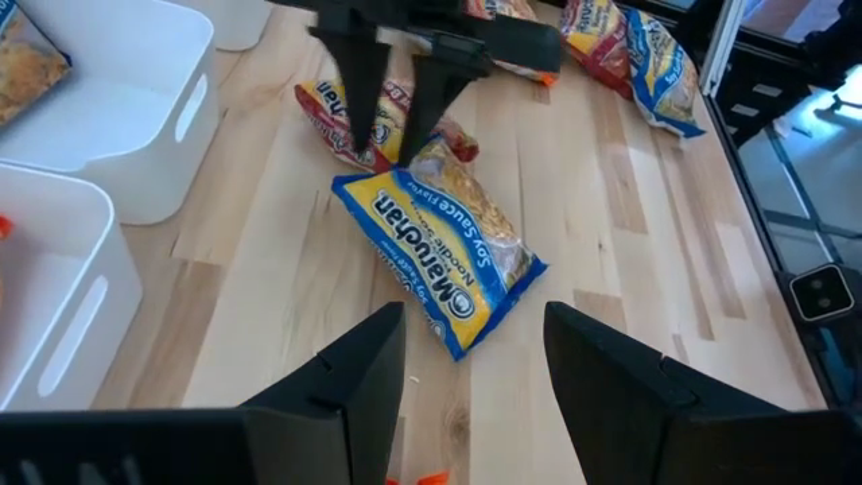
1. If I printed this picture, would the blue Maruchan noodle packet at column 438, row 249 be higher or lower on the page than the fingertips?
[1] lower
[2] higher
2
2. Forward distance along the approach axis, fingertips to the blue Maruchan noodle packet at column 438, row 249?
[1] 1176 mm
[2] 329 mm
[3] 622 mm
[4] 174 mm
4
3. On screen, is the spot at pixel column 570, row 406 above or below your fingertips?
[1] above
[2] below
2
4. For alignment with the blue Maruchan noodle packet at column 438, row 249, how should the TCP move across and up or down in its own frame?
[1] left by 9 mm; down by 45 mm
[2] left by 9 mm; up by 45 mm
1
